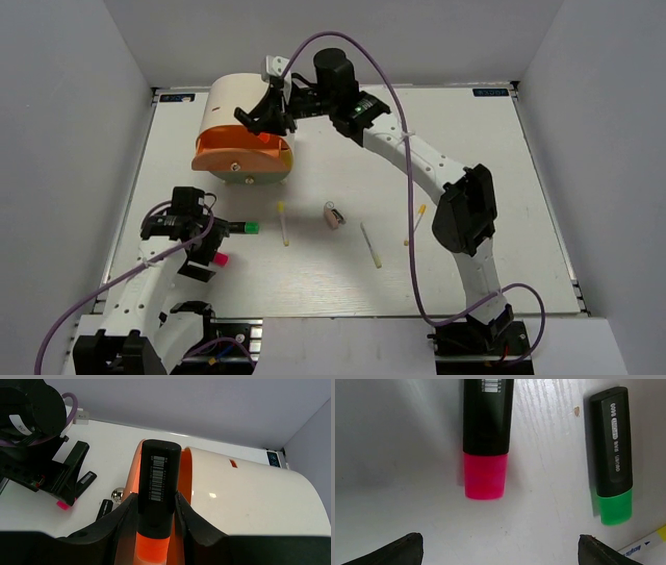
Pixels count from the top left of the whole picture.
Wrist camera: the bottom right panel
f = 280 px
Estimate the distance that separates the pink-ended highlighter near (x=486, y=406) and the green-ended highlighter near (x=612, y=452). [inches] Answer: Straight line: 3.5 inches.
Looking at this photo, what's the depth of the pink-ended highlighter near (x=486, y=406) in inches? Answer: It's roughly 5.8 inches from the lens.
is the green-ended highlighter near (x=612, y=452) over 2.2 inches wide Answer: no
